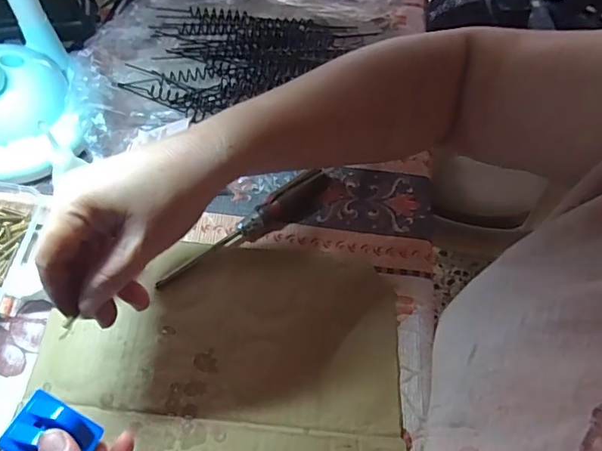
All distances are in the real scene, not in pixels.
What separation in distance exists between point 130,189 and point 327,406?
0.624 feet

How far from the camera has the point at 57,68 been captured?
1.385 feet

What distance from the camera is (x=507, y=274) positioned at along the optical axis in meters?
0.32

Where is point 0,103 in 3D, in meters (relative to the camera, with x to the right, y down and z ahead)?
(-0.240, -0.098, 0.381)

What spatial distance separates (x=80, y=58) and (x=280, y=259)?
0.26m

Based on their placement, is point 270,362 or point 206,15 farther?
point 206,15

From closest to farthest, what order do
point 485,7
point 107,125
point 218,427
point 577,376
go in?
point 577,376, point 218,427, point 107,125, point 485,7

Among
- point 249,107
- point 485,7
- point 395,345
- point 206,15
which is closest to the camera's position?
point 249,107

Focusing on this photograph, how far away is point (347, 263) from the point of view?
38.9 centimetres

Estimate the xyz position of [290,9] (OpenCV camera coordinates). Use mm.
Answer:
(-12, -224, 526)

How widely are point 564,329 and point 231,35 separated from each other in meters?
0.40

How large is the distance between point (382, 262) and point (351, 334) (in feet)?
0.21

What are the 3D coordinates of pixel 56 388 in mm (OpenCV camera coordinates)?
(-163, 109, 321)

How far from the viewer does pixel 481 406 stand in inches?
10.92

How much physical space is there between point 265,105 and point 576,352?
0.662 ft

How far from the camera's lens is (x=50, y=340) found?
33.7 centimetres

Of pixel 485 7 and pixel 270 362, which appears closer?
pixel 270 362

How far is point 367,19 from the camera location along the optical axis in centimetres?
53.3

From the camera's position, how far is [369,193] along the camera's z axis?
16.72 inches

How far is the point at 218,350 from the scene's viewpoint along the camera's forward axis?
0.34 m

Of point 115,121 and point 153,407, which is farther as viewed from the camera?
point 115,121

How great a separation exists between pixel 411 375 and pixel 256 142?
7.48 inches

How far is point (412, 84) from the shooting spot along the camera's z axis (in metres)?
0.34
